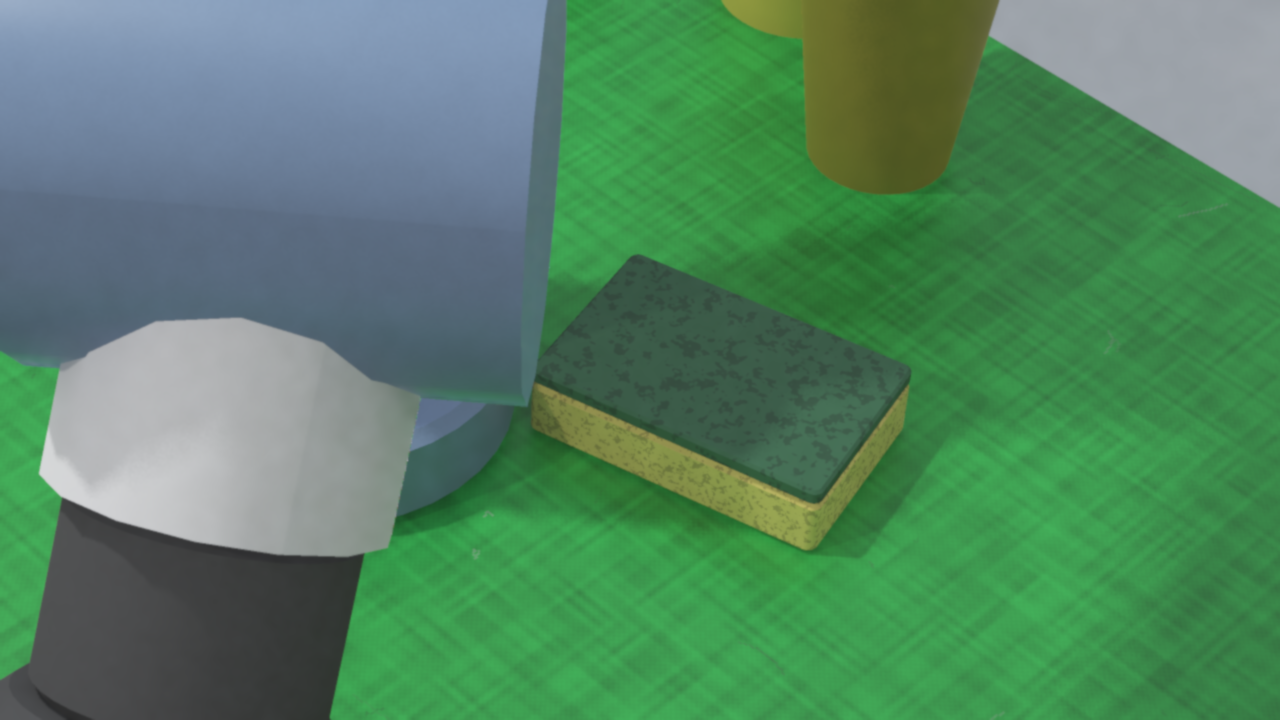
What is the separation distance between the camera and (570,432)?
878 millimetres

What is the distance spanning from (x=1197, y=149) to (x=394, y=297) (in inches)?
65.58

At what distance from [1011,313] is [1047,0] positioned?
1.31 m

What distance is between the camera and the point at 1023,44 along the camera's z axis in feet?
7.09

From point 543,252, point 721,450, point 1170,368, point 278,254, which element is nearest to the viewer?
point 278,254

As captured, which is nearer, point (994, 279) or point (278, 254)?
point (278, 254)

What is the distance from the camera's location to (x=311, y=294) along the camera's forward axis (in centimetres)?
48.5

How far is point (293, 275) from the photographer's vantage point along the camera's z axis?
1.587ft

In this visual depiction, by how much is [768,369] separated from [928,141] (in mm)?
137

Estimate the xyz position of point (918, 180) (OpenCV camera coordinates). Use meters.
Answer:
(0.100, -0.065, 0.982)

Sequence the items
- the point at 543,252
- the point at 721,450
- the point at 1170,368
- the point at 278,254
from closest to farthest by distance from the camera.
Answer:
the point at 278,254 < the point at 543,252 < the point at 721,450 < the point at 1170,368

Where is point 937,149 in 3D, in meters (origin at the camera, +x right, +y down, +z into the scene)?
(0.106, -0.075, 0.974)

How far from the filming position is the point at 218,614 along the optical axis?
0.50 m

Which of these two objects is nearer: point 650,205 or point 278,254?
point 278,254

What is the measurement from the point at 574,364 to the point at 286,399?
379 mm

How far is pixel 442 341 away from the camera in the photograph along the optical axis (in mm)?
491

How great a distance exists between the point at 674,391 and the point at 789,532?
5.8cm

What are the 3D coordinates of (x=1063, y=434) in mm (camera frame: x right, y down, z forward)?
(139, 25, 898)

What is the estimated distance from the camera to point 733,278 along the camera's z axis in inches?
37.26

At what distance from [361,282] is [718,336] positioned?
1.336ft

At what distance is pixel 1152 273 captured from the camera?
0.96 metres

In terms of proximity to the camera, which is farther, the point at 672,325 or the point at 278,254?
the point at 672,325

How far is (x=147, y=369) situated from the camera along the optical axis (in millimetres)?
495
